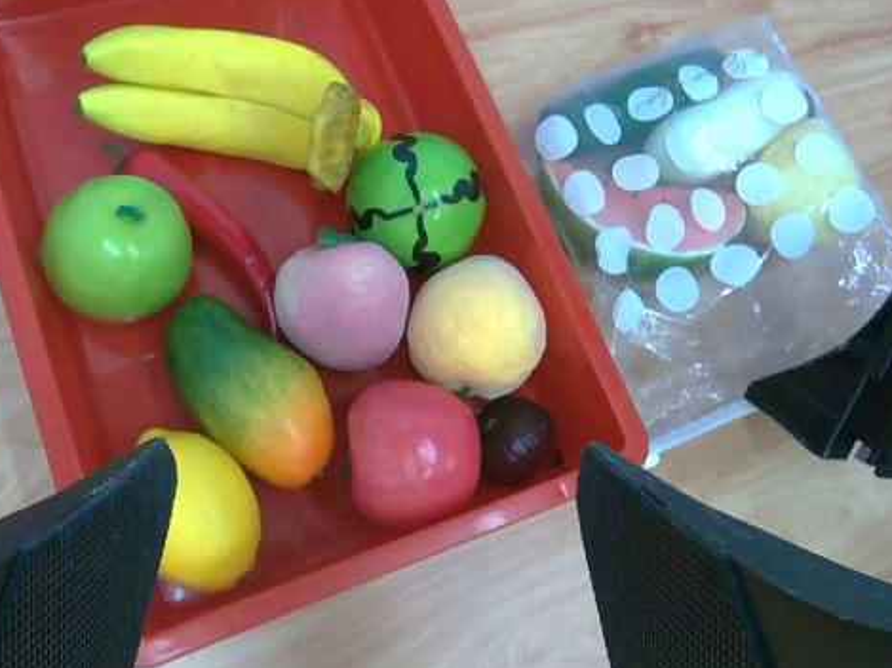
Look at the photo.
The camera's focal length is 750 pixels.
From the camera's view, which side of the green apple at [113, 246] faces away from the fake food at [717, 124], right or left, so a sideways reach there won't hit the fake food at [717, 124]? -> Left.
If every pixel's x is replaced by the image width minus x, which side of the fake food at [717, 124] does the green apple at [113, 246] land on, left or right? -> Right.
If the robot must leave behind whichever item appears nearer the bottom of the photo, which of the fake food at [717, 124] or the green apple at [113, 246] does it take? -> The fake food.
